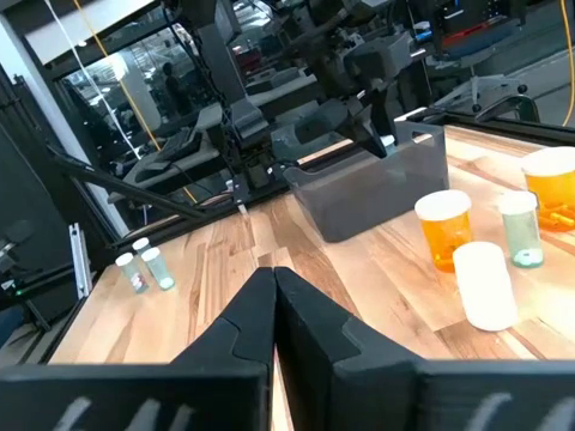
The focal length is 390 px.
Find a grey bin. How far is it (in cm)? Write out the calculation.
Position in the image: (353, 195)
Endpoints: (304, 209), (445, 150)
Span in pixels = √((445 - 304)² + (209 - 150)²) = 153 px
Real span ≈ 18.5 cm
Distance from the camera = focal length × real span / span in pixels = 390 × 18.5 / 153 = 47.2 cm
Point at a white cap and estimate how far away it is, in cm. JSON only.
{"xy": [446, 204], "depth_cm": 34.7}
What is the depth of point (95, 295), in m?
0.665
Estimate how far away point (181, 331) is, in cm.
45.6
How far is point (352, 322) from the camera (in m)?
0.071
